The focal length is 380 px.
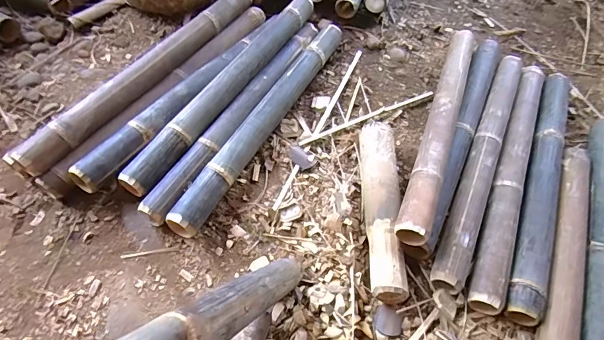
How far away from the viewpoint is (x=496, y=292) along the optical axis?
0.626m

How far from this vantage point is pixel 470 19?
1140 millimetres

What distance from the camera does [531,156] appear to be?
0.811 meters

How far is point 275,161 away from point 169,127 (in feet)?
0.735

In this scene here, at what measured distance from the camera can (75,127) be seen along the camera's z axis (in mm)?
708

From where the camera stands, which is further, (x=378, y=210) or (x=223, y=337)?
(x=378, y=210)

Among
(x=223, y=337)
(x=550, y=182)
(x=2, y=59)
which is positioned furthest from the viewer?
(x=2, y=59)

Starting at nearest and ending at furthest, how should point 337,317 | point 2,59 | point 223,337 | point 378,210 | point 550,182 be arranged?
point 223,337
point 337,317
point 378,210
point 550,182
point 2,59

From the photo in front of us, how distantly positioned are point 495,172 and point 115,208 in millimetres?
762

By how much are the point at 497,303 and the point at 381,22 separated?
2.655 feet

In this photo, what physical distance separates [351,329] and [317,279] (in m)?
0.102

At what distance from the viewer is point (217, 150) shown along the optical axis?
769 mm

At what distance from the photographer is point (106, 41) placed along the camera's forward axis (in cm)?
99.3

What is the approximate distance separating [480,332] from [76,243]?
0.731 m

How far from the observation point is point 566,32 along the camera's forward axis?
1.121 m

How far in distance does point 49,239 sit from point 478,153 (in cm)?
84.6

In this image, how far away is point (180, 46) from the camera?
86.8cm

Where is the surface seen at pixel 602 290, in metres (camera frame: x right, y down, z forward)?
(0.506, 0.202, 0.642)

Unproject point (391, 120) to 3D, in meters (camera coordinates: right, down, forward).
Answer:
(0.209, -0.117, 0.890)

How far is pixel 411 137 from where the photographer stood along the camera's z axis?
34.33 inches

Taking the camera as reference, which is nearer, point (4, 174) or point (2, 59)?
point (4, 174)

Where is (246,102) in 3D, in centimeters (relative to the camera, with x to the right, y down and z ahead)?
(-12.3, -15.0, 84.5)

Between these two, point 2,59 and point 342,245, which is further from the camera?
point 2,59
